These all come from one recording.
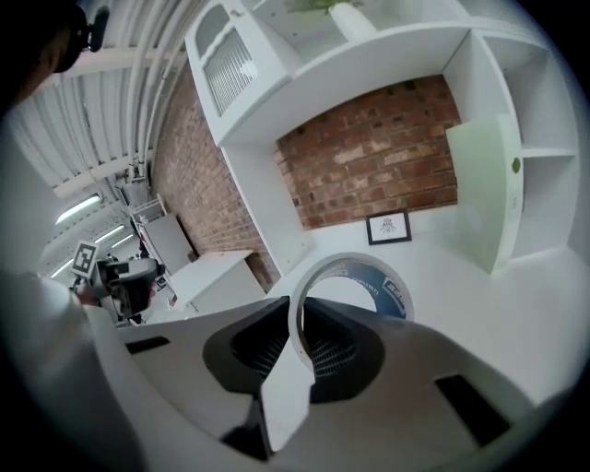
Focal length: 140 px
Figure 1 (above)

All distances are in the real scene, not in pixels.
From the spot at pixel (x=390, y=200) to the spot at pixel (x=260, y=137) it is 56.5 cm.
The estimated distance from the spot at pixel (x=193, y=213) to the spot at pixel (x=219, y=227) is 62.0 cm.
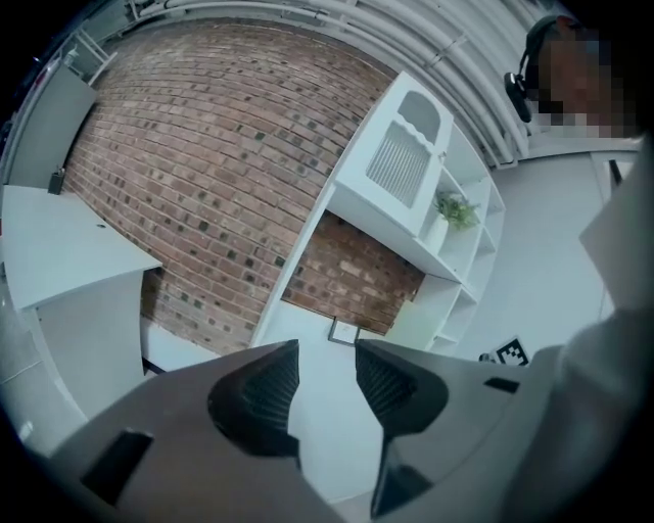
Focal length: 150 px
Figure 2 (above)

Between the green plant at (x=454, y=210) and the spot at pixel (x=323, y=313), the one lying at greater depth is the spot at pixel (x=323, y=313).
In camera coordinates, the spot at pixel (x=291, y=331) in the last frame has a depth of 64.2 cm.
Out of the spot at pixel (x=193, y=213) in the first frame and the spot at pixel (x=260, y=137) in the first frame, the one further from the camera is the spot at pixel (x=193, y=213) in the first frame.
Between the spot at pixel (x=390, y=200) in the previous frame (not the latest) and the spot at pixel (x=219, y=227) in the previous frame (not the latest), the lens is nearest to the spot at pixel (x=390, y=200) in the previous frame (not the latest).
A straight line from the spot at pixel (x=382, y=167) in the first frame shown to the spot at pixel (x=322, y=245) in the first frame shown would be 42.6 cm long.
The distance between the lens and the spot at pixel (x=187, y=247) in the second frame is 56.6 cm.
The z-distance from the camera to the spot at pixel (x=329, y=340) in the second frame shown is 66.3 cm.
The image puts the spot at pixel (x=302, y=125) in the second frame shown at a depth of 60.0 cm.
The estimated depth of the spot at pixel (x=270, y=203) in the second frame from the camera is 63.3 cm.
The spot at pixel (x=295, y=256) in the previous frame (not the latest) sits 60.7 cm from the camera.
